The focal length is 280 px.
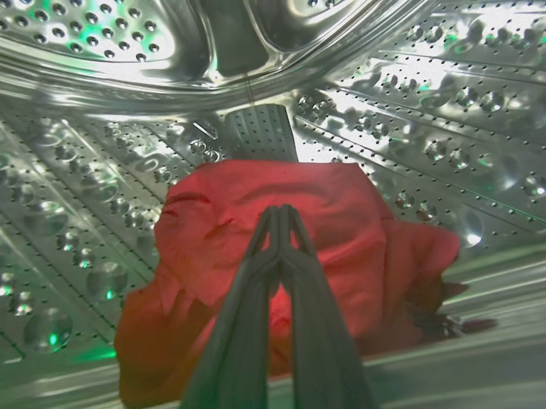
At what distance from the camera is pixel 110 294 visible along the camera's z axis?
22.8cm

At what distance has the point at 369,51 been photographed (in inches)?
10.95

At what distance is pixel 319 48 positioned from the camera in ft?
0.922

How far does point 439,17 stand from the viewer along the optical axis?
243mm

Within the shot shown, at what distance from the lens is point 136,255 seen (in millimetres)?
245

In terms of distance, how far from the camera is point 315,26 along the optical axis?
26.3 centimetres

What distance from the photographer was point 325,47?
0.919 ft

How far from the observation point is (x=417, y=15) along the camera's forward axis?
9.78 inches
